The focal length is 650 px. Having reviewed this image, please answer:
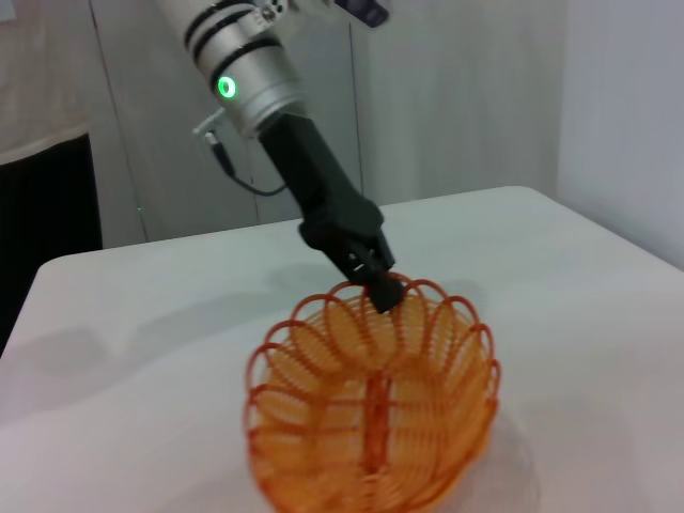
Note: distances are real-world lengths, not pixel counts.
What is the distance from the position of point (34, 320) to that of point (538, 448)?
44.8 centimetres

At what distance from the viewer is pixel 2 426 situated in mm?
455

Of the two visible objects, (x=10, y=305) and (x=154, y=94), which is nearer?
(x=10, y=305)

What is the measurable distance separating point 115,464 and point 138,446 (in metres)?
0.018

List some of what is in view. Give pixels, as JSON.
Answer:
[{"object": "basket", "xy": [375, 418]}]

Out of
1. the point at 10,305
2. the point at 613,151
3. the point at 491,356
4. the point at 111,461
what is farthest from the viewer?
the point at 10,305

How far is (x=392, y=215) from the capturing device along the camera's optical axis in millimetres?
781

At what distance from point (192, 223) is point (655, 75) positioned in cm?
117.3

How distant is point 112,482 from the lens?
0.400m

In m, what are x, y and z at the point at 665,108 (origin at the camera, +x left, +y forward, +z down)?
(-0.311, 0.644, -0.148)

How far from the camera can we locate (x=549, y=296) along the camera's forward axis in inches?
23.01

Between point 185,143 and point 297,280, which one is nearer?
point 297,280

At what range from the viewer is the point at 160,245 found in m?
0.734

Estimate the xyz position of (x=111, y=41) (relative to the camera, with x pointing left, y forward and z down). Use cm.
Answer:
(50.1, 137.8, -45.8)

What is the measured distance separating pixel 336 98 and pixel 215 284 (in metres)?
1.061

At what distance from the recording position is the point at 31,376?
0.510 m

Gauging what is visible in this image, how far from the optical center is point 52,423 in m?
0.455

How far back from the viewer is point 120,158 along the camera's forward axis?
4.889ft
